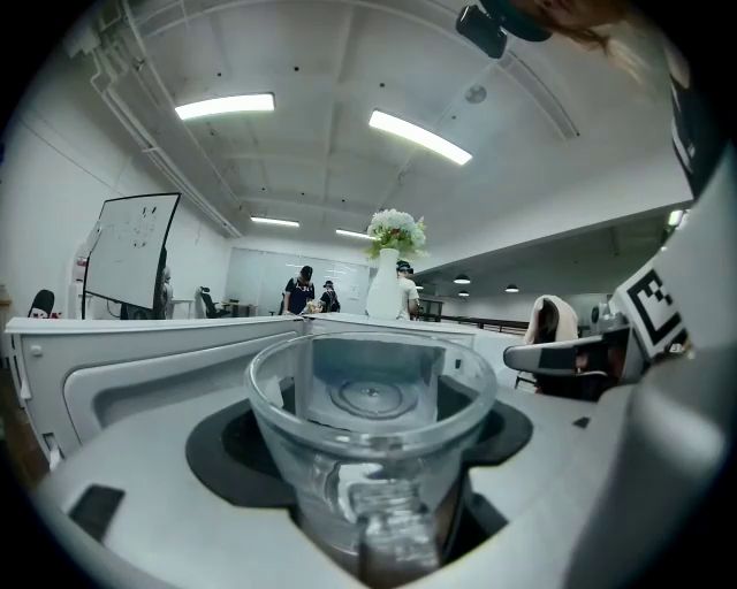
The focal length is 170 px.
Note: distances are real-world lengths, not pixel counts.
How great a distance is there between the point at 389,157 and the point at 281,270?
4.105 meters

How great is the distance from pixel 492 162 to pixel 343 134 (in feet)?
8.655

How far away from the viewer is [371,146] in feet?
8.377

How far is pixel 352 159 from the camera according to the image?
2897 millimetres

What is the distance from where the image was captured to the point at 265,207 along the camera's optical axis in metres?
4.406

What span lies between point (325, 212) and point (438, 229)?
3194 millimetres

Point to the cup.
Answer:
(371, 443)

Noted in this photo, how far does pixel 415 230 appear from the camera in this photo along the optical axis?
0.487 m

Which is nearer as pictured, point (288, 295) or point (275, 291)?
point (288, 295)

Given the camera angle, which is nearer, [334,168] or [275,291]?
[334,168]

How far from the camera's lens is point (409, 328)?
31.5 cm

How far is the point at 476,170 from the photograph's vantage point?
257.1 cm

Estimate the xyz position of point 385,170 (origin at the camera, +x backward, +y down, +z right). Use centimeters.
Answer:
(-316.1, -257.8, 37.1)

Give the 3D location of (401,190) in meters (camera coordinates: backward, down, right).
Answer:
(-3.677, -2.443, 0.795)

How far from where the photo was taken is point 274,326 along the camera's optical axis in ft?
0.747

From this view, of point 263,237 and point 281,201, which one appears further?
point 263,237

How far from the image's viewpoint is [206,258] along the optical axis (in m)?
3.479

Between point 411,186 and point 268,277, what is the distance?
4.534 metres
